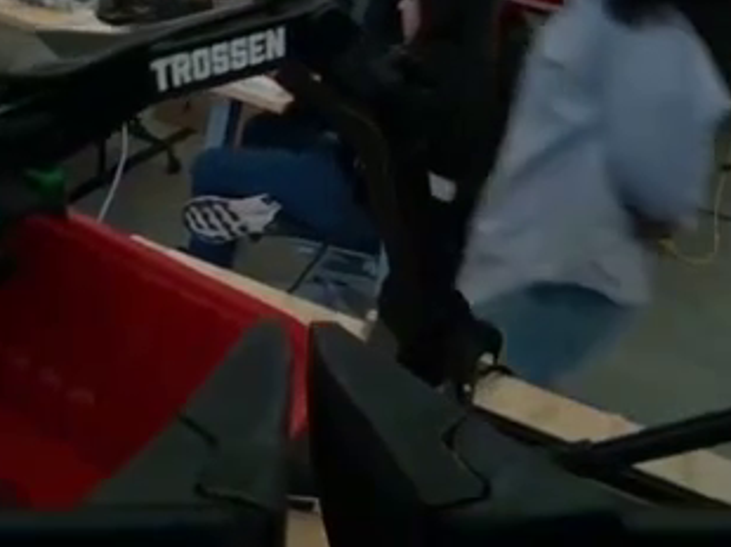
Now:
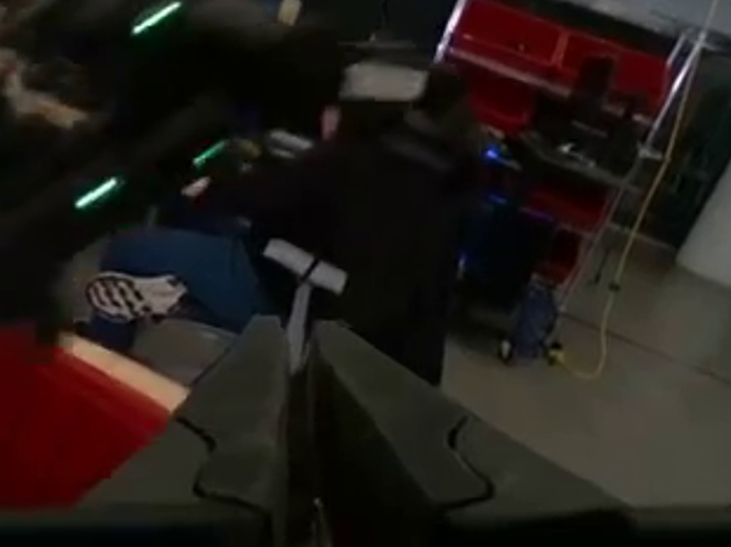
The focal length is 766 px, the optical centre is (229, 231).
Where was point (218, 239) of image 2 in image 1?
[306, 155]
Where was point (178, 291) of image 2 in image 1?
[272, 208]
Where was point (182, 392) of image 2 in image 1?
[293, 301]
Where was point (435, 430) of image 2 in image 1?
on the gripper
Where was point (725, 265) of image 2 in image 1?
out of view
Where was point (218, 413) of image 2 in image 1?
on the gripper
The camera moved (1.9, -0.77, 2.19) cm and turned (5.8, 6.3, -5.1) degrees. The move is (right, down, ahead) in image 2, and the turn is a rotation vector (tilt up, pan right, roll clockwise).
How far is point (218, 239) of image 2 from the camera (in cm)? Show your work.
In image 1: (306, 155)
Lens distortion: small
Without the rotation = (306, 155) rotated by (-5.8, -6.3, 5.1) degrees = (224, 236)
Disparity in x = 224 − 218 = 6 px, too small to triangulate
Estimated depth ≈ 204.2 cm
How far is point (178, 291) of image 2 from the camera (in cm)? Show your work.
In image 1: (272, 208)
Lens distortion: small
Without the rotation = (272, 208) rotated by (-5.8, -6.3, 5.1) degrees = (186, 286)
Disparity in x = 186 − 178 = 8 px, too small to triangulate
Estimated depth ≈ 196.2 cm
